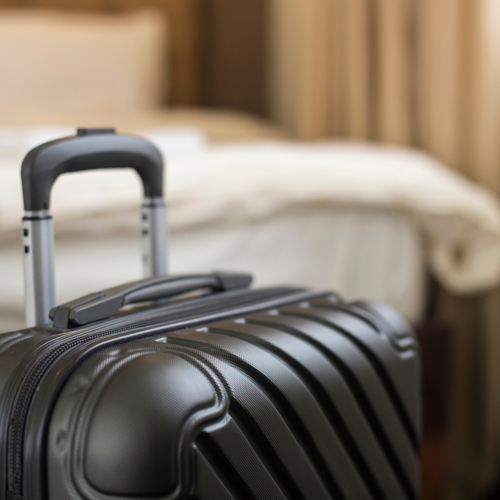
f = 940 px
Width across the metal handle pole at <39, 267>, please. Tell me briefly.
Around 2.5 cm across.
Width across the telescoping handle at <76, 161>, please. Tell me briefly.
Around 15.6 cm across.
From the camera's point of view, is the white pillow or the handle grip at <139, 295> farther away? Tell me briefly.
I think the white pillow.
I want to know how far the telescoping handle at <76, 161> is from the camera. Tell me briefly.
About 83.3 cm.
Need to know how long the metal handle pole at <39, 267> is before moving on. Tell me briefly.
Around 10.0 cm, longest side.
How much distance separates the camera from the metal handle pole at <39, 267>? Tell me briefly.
Maybe 81.3 cm.
